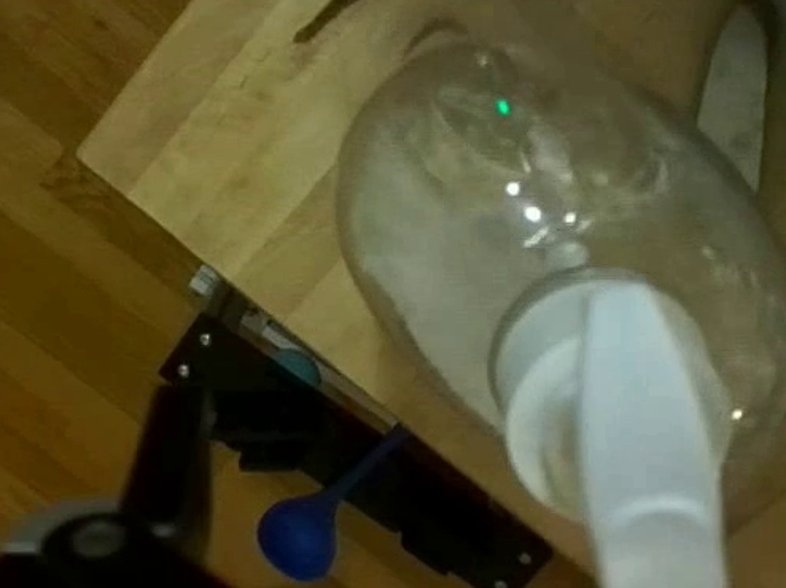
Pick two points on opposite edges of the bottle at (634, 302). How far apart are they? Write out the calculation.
Actual span: about 6.1 cm
Edges: (477, 415), (759, 214)
Span in pixels = sqrt((759 - 477)^2 + (415 - 214)^2) = 346 px
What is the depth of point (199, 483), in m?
0.135
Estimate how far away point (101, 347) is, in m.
1.452
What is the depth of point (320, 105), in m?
0.378
